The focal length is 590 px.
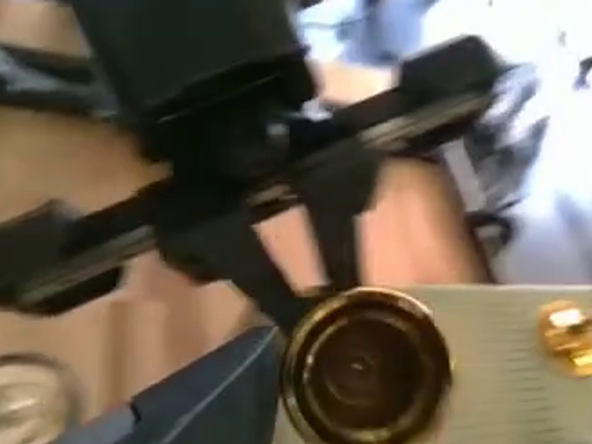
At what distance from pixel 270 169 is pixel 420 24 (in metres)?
2.94

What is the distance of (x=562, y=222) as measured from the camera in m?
2.23

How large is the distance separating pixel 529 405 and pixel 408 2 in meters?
2.90

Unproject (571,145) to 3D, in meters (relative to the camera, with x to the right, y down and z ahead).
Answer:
(1.312, -0.369, 2.641)

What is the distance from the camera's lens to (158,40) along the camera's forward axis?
0.14m

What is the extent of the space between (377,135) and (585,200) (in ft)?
8.22

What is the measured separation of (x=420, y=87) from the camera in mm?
191

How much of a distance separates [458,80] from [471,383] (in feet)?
0.90

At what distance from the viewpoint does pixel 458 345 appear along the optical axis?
420mm

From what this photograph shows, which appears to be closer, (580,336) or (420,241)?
(580,336)

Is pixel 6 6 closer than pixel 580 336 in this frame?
No

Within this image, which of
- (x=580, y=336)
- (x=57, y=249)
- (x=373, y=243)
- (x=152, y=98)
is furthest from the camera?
(x=373, y=243)

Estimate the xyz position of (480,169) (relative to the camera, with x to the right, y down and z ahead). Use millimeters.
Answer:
(601, -172, 1847)

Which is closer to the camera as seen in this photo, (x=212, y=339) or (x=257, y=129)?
(x=257, y=129)

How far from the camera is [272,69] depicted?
169mm

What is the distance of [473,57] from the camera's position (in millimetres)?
193

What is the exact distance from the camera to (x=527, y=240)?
82.12 inches

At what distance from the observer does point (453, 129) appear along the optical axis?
0.715 feet

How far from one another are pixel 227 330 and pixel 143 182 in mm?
185

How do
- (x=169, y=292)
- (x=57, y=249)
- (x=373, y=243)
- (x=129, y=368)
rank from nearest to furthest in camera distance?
1. (x=57, y=249)
2. (x=129, y=368)
3. (x=169, y=292)
4. (x=373, y=243)

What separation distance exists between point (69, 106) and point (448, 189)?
45.6 centimetres

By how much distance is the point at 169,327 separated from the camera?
53.9 centimetres

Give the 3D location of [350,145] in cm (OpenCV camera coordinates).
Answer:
(1.9, -2.5, 19.7)
